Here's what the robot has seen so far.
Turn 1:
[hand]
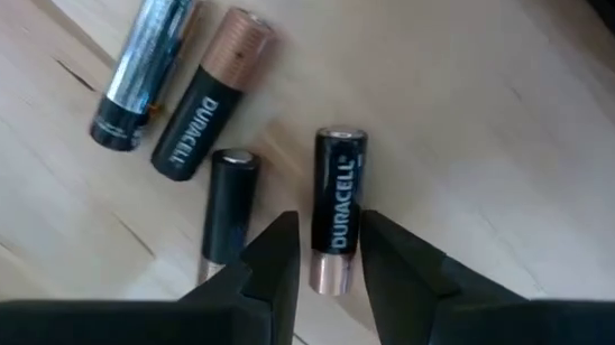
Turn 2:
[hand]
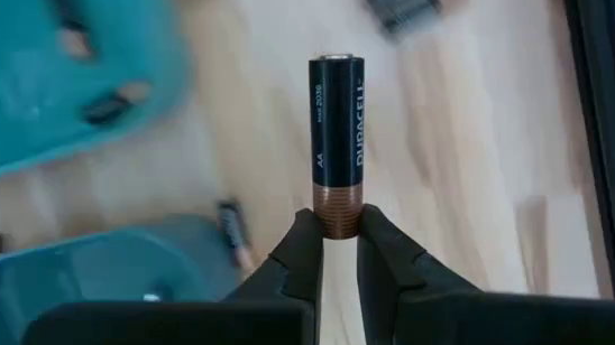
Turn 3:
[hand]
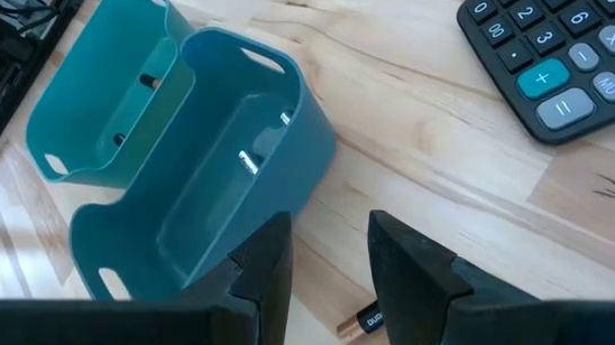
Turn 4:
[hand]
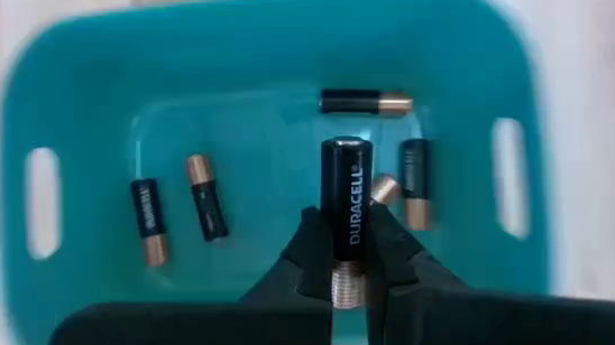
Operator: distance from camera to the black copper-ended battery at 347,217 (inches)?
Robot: 3.7 inches
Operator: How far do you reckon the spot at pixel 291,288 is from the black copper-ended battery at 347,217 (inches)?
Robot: 1.4 inches
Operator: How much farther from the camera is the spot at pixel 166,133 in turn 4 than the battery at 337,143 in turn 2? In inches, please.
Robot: 5.0 inches
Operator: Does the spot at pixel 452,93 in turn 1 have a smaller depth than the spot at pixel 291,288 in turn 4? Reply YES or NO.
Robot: NO
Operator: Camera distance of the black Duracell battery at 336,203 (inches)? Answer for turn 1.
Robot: 3.8 inches
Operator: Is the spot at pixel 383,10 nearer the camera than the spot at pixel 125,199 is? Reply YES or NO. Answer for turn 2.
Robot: YES
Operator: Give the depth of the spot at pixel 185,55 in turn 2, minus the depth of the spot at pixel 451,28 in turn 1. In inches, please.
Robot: 5.4 inches
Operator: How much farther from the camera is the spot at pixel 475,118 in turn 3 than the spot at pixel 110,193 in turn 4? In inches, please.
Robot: 1.6 inches
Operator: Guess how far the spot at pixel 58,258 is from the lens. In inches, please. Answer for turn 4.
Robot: 6.2 inches
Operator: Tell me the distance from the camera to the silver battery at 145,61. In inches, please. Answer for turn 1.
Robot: 3.4 inches
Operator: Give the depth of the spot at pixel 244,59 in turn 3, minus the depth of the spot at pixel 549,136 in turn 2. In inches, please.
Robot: 2.8 inches
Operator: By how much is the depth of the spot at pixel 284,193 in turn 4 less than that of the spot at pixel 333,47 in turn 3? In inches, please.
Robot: 3.8 inches
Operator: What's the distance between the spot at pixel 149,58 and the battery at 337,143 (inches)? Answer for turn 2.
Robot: 7.3 inches
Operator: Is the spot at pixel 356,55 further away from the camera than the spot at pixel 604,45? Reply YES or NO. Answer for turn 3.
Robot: YES
